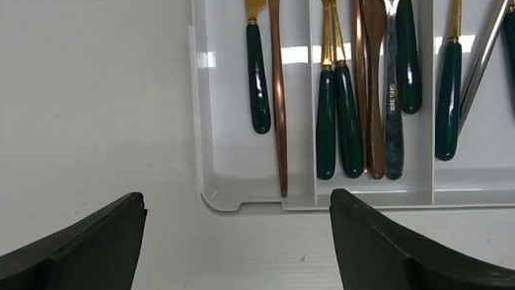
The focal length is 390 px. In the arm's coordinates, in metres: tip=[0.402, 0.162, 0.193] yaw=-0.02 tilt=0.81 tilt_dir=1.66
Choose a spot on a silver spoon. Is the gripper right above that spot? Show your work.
Silver spoon: at (490, 30)
Where the gripper would land: (268, 159)
Gap right in the picture ≈ 0.157 m
Gap up in the picture ≈ 0.092 m
Picture right, in the arm's axes = (cos(yaw), sin(yaw)) = (cos(-0.02), sin(-0.02)) = (1.000, -0.020)
Picture up, in the arm's axes = (-sin(yaw), cos(yaw)) = (0.020, 1.000)
Move = gap right × picture right + gap up × picture up = 0.157 × (1.000, -0.020) + 0.092 × (0.020, 1.000) = (0.159, 0.089) m
Target = tip + move = (0.402, 0.162) + (0.159, 0.089) = (0.561, 0.251) m
Length of the move = √(0.159² + 0.089²) = 0.182 m
Lined up (within 0.02 m)? 0.182 ≥ 0.02, so no
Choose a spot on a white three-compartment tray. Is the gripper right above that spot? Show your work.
White three-compartment tray: at (503, 166)
Where the gripper would land: (268, 159)
Gap right in the picture ≈ 0.175 m
Gap up in the picture ≈ -0.005 m
Picture right, in the arm's axes = (cos(yaw), sin(yaw)) = (cos(-0.02), sin(-0.02)) = (1.000, -0.020)
Picture up, in the arm's axes = (-sin(yaw), cos(yaw)) = (0.020, 1.000)
Move = gap right × picture right + gap up × picture up = 0.175 × (1.000, -0.020) + (-0.005) × (0.020, 1.000) = (0.175, -0.009) m
Target = tip + move = (0.402, 0.162) + (0.175, -0.009) = (0.577, 0.153) m
Length of the move = √(0.175² + (-0.009)²) = 0.175 m
Lined up (within 0.02 m)? 0.175 ≥ 0.02, so no
